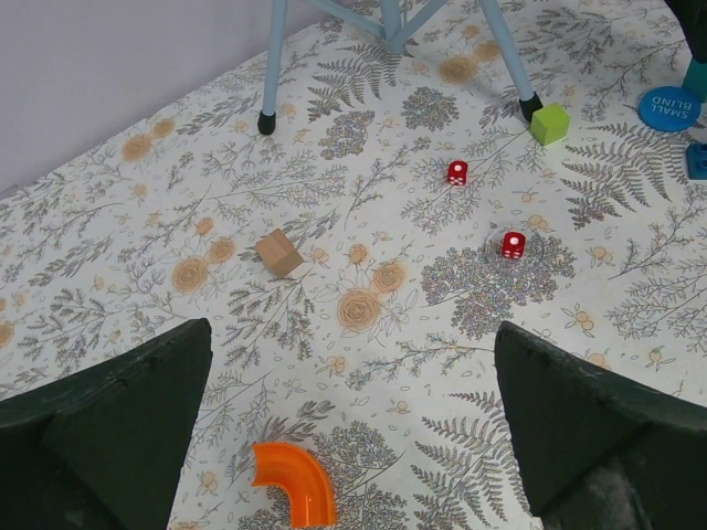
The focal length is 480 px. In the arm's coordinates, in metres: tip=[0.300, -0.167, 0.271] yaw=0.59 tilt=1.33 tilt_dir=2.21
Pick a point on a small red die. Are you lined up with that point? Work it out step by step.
Small red die: pixel (514, 244)
Where the gripper would land if lowered vertically: (420, 431)
Error right in the image ≈ 0.089 m
Error up in the image ≈ 0.145 m
Image right, in the arm's axes = (cos(yaw), sin(yaw)) = (cos(0.59), sin(0.59)) = (0.831, 0.556)
Image up, in the arm's axes = (-sin(yaw), cos(yaw)) = (-0.556, 0.831)
Move = error right × image right + error up × image up = 0.089 × (0.831, 0.556) + 0.145 × (-0.556, 0.831) = (-0.007, 0.170) m
Target = tip + move = (0.300, -0.167) + (-0.007, 0.170) = (0.293, 0.003) m
Length of the move = √((-0.007)² + 0.170²) = 0.170 m
Lined up (within 0.02 m)? 0.170 ≥ 0.02, so no
